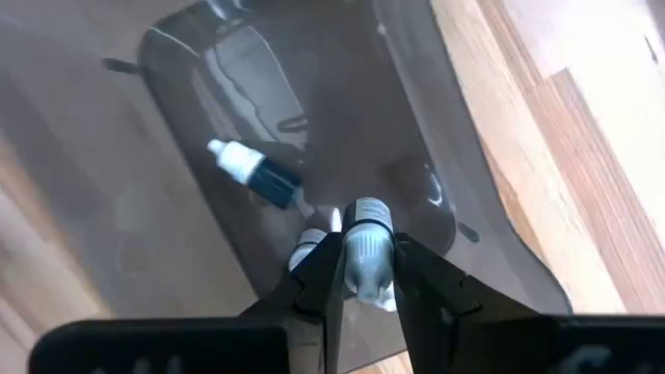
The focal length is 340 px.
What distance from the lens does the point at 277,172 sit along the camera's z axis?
6.42 inches

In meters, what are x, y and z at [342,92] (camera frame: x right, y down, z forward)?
(0.002, -0.049, 0.172)

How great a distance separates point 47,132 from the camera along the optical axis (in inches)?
6.99

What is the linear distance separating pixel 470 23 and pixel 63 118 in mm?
215

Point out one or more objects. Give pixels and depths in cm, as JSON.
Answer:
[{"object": "white-capped bottle", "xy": [365, 249], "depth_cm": 9.5}]

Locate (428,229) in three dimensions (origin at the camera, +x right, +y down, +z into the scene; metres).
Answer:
(0.050, 0.023, 0.186)

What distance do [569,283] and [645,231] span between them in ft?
0.159

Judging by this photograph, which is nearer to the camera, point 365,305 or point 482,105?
point 482,105

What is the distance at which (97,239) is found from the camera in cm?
18.9

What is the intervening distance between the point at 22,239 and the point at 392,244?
21.5cm

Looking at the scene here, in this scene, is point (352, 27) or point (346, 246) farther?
point (352, 27)

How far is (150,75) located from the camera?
0.563ft

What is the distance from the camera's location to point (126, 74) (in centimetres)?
17.2

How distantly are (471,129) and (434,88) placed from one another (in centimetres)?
2.9

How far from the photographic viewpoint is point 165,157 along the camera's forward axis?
0.180m

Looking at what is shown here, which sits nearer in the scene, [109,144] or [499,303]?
[499,303]

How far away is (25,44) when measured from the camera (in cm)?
16.9

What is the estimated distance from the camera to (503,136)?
17.6 centimetres
